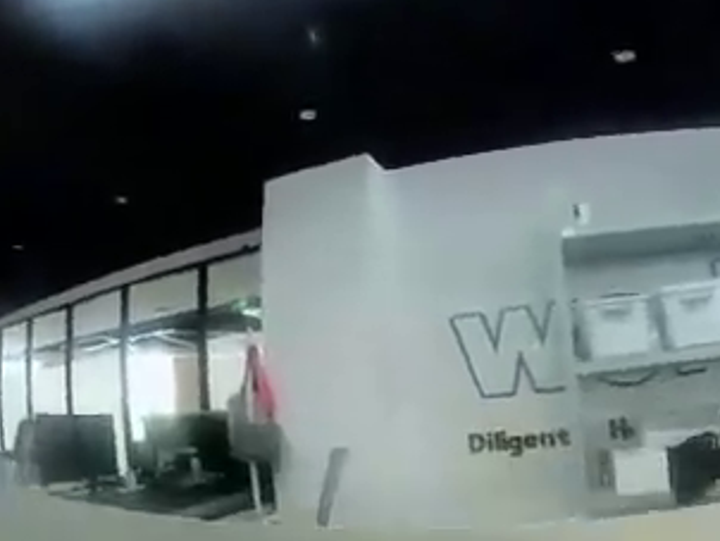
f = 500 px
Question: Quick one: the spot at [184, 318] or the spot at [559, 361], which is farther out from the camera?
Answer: the spot at [184, 318]

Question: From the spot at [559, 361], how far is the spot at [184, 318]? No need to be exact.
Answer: approximately 3.1 metres

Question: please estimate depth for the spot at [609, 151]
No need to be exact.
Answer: approximately 2.6 metres

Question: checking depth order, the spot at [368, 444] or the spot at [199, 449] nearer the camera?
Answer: the spot at [368, 444]

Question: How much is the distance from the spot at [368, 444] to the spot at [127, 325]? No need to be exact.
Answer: approximately 3.0 metres

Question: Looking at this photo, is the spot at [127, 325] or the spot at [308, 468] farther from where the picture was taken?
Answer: the spot at [127, 325]

